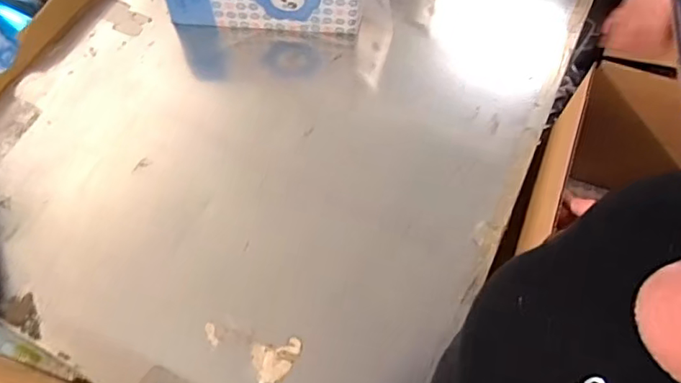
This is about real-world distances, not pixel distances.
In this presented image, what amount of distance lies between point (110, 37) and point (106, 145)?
0.214 m

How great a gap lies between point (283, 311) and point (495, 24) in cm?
63.6

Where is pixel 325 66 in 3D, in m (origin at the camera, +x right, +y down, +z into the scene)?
(-0.030, -0.233, 0.964)

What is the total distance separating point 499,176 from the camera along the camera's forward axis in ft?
2.535

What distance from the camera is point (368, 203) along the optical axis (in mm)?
757

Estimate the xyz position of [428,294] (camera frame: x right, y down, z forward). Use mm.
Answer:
(113, 133, 705)

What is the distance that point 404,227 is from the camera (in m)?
0.744

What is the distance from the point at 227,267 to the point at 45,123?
0.375 m

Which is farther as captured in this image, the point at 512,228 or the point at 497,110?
the point at 497,110

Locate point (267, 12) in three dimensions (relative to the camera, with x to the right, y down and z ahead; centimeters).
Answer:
(-12.2, -29.7, 84.7)

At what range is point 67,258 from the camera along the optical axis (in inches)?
27.82

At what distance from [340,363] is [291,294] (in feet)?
0.341

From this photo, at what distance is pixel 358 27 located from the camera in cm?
88.7

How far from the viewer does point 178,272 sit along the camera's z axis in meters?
0.704

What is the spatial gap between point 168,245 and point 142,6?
454 millimetres

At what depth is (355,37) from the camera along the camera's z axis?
2.968ft

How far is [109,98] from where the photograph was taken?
2.666 ft

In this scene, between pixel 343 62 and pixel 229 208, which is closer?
pixel 229 208

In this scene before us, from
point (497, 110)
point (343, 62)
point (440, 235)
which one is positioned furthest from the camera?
point (343, 62)

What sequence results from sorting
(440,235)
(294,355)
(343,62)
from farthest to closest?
(343,62), (440,235), (294,355)

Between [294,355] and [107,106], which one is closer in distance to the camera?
[294,355]

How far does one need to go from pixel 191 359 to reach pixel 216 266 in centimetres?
11.9

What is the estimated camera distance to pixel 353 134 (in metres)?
0.801
